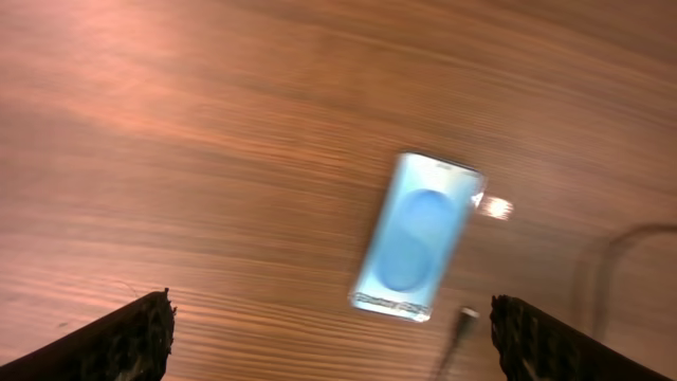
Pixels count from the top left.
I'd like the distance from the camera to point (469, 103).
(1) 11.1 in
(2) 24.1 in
1
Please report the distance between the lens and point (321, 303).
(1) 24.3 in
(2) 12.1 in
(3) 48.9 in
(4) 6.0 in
2
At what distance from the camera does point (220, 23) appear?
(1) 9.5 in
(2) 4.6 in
1
